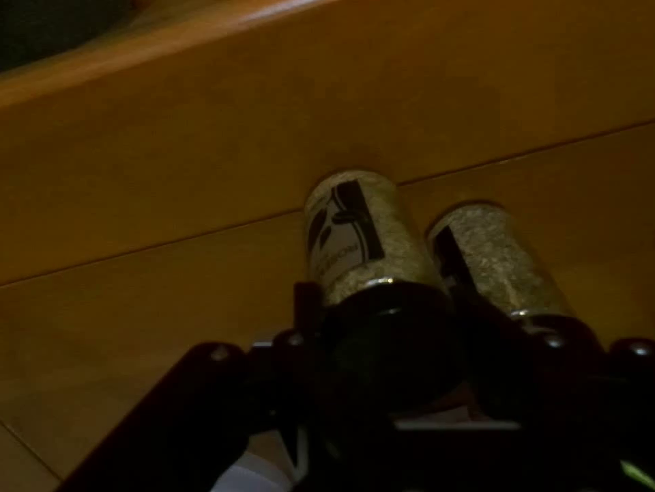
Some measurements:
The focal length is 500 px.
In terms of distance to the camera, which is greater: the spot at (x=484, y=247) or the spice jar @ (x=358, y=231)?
spot at (x=484, y=247)
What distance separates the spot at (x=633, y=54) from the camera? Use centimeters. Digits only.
19.8
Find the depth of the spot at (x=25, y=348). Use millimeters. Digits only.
270
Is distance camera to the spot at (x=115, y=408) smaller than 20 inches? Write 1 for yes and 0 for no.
1
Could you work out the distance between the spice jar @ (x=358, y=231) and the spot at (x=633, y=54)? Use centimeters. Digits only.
12.6
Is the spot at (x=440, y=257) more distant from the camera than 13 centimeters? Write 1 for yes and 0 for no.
1
